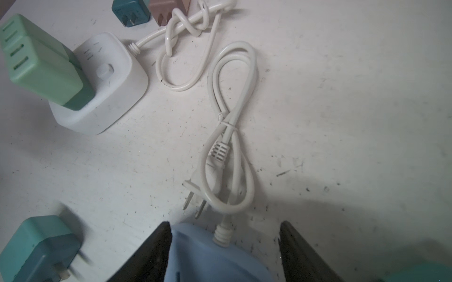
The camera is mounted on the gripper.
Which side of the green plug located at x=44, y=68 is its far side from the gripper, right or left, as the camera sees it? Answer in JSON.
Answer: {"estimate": "left"}
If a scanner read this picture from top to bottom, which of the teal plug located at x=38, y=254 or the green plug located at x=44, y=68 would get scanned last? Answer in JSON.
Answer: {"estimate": "the teal plug"}
